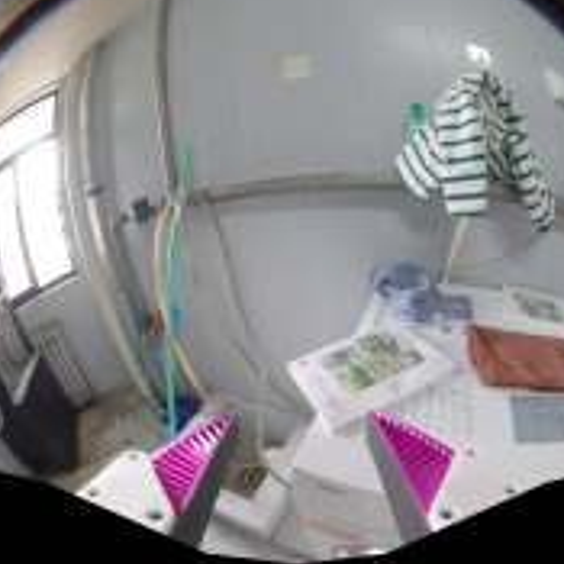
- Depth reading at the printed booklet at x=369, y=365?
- ~421 millimetres
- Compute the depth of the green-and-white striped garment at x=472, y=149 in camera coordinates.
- ~373 millimetres
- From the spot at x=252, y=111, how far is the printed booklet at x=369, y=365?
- ~796 millimetres
